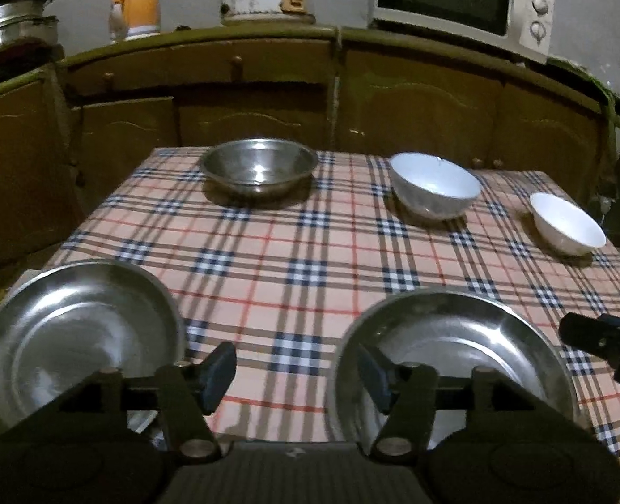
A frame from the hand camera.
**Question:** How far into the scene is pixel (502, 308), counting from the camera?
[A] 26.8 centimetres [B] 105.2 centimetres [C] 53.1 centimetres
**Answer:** A

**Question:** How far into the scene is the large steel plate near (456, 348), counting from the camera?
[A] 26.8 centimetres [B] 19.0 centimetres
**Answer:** A

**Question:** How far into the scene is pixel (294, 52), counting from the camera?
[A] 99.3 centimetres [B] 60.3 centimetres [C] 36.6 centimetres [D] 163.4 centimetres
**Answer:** B

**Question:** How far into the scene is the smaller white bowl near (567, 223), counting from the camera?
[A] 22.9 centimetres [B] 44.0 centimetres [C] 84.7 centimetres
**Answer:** B

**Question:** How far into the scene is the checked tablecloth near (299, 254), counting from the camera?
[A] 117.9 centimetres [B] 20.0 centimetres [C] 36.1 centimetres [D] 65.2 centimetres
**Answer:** C

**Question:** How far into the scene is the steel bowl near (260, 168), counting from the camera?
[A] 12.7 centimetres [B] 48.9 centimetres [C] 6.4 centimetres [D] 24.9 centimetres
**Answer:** B

